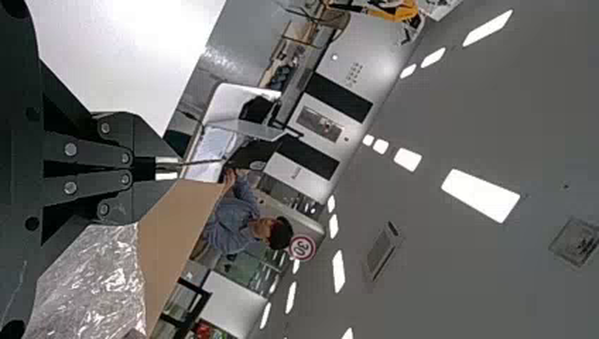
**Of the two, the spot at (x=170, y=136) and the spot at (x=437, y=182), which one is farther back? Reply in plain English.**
Measured from the camera, the farther of the spot at (x=170, y=136) and the spot at (x=437, y=182) is the spot at (x=437, y=182).

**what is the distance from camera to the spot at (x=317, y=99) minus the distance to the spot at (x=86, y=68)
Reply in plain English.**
The spot at (x=317, y=99) sits deeper in the scene than the spot at (x=86, y=68), by 32.8ft.

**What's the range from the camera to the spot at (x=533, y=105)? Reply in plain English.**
The distance from the camera to the spot at (x=533, y=105) is 9.2ft.

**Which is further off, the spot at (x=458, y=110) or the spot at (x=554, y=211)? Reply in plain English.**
Of the spot at (x=458, y=110) and the spot at (x=554, y=211), the one with the larger depth is the spot at (x=458, y=110).

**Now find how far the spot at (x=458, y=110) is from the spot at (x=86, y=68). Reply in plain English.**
The estimated distance from the spot at (x=458, y=110) to the spot at (x=86, y=68) is 15.7ft.

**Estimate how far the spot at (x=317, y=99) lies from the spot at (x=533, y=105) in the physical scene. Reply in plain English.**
The straight-line distance between the spot at (x=533, y=105) and the spot at (x=317, y=99) is 25.8ft.

